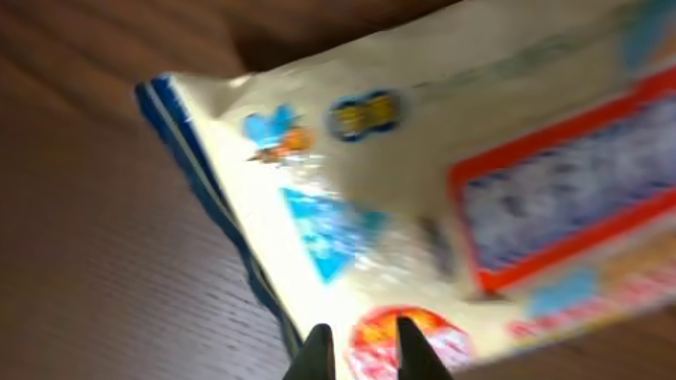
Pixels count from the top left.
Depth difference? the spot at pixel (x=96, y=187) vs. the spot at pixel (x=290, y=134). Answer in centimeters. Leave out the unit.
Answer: 5.2
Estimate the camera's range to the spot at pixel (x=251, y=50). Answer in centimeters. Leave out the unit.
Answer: 17.3
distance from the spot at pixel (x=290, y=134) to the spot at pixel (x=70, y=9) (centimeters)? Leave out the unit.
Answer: 11.1
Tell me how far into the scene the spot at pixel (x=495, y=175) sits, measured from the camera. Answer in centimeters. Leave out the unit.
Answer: 13.5
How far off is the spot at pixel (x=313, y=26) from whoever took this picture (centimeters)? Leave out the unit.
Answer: 17.1
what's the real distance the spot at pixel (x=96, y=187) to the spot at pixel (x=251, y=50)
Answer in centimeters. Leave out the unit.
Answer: 8.2
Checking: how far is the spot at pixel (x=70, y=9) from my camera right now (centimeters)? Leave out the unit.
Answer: 17.5
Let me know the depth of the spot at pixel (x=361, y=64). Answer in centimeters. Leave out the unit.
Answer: 13.2
